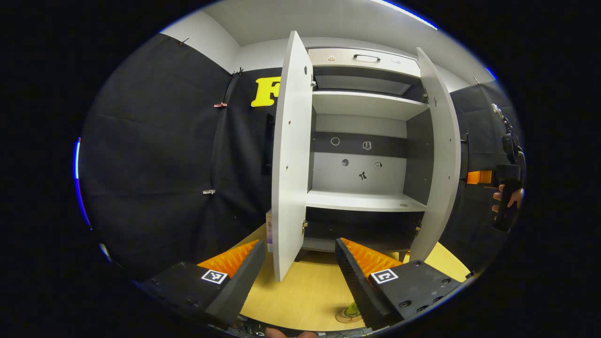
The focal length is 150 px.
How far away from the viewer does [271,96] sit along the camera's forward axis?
3.238ft

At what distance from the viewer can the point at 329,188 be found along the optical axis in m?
0.75

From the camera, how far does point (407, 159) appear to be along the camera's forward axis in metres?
0.64

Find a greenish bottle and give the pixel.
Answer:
[351,310]

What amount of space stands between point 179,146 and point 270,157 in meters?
0.62

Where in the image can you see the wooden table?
(305, 291)

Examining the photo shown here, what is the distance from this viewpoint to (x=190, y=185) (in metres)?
0.78

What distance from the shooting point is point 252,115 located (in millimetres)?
1004

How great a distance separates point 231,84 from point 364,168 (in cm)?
124.5

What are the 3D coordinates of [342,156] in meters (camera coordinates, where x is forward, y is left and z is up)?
(0.730, -0.216, 0.085)

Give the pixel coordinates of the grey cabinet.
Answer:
[361,199]

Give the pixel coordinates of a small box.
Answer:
(269, 229)

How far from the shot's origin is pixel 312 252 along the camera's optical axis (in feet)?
2.08

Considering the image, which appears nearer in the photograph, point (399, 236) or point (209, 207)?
point (399, 236)

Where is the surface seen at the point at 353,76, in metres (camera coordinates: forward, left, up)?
(0.540, -0.252, 0.505)

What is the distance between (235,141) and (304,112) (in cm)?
78.3

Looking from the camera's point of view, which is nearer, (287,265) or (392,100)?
(287,265)

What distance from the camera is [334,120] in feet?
2.40

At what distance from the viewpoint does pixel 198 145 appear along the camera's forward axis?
825mm

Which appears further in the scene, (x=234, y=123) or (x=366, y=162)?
(x=234, y=123)

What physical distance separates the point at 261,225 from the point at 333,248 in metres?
0.75
